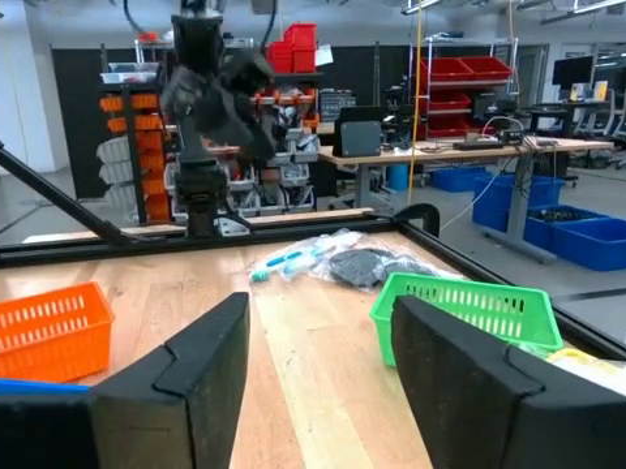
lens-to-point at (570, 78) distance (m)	4.37
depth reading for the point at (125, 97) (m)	2.45
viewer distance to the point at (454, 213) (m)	3.74
